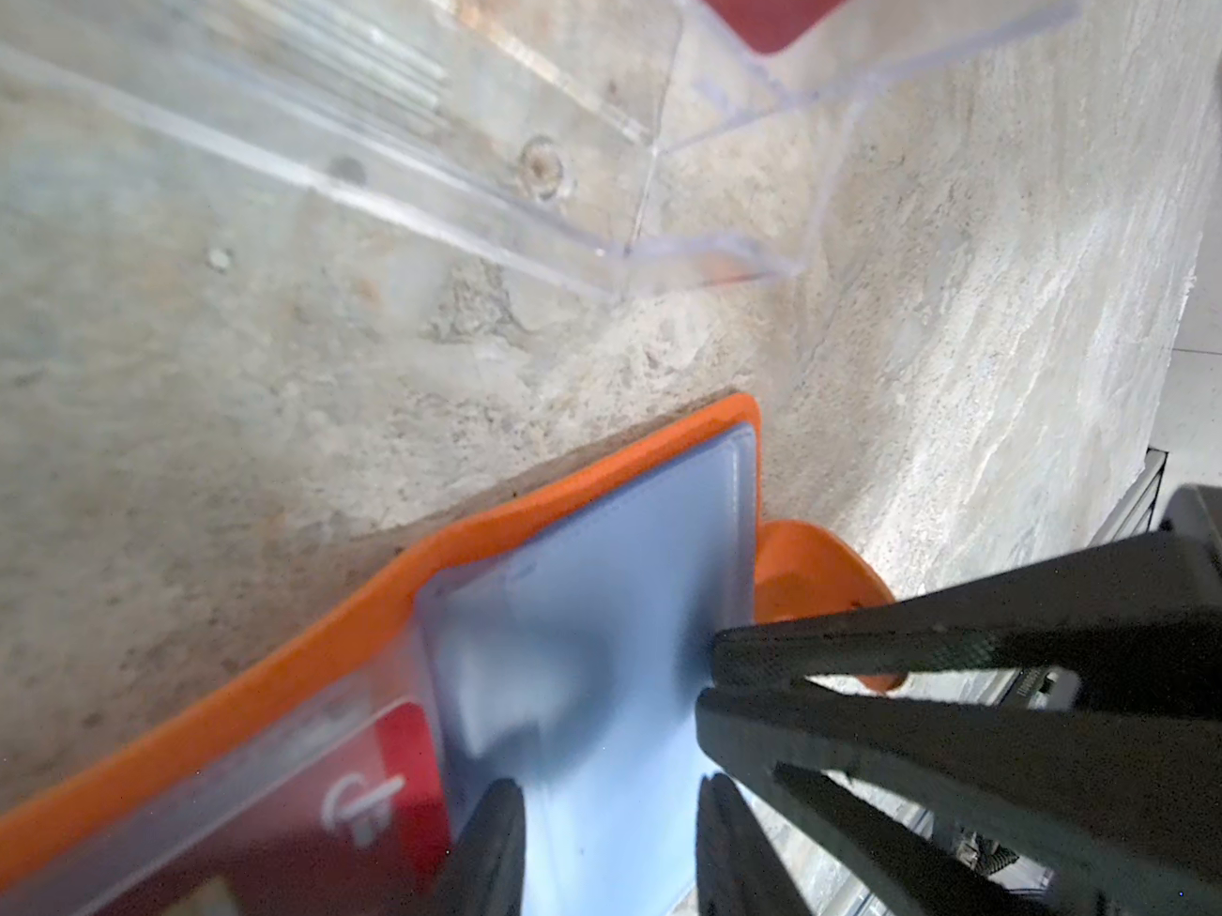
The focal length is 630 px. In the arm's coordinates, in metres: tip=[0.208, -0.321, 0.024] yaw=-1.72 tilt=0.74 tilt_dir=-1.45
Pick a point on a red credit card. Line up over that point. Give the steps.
Red credit card: at (374, 784)
Going straight down, the gripper lands at: (548, 761)
Error right in the image ≈ -0.028 m
Error up in the image ≈ 0.014 m (measured parallel to the ground, though from here the point appears below the landing spot)
Image right, in the arm's axes = (cos(yaw), sin(yaw)) = (cos(-1.72), sin(-1.72)) = (-0.149, -0.989)
Image up, in the arm's axes = (-sin(yaw), cos(yaw)) = (0.989, -0.149)
Move = error right × image right + error up × image up = -0.028 × (-0.149, -0.989) + 0.014 × (0.989, -0.149) = (0.018, 0.026) m
New position = tip + move = (0.208, -0.321) + (0.018, 0.026) = (0.226, -0.295) m
Length of the move = √(0.018² + 0.026²) = 0.032 m
Lined up to begin with (within 0.02 m)? 0.032 ≥ 0.02, so no
